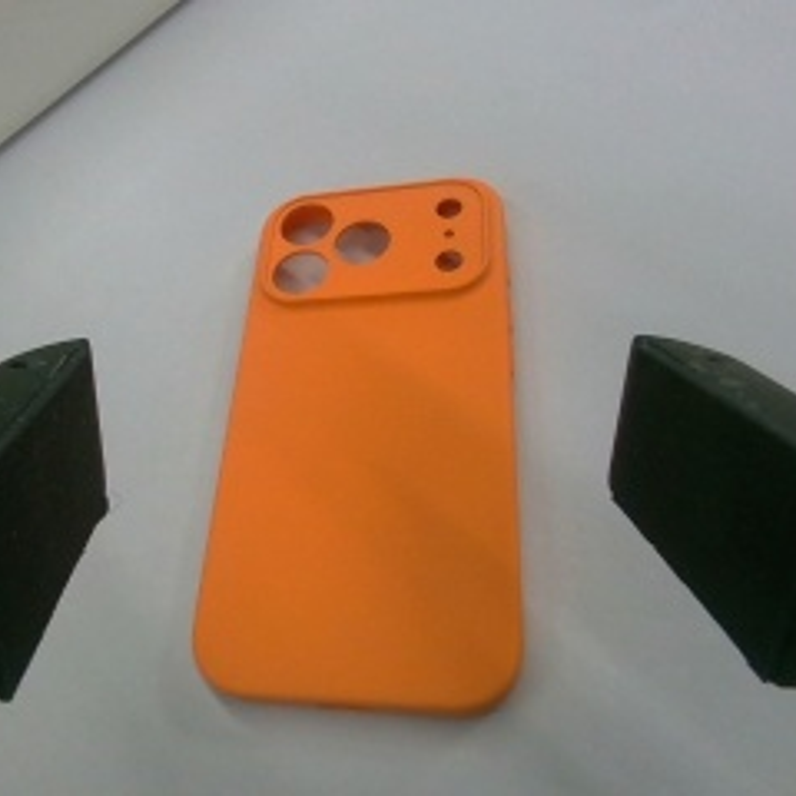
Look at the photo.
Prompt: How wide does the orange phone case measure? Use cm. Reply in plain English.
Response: I'd put it at 7.3 cm.

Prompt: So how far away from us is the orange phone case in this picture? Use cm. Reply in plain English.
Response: Looks like 18.0 cm.

